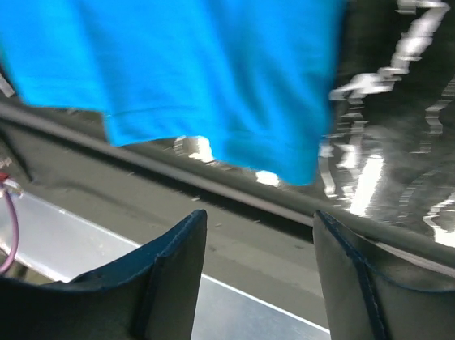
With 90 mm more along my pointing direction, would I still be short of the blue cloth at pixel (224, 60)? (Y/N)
N
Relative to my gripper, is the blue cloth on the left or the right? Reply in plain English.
Relative to the gripper, the blue cloth is on the left.
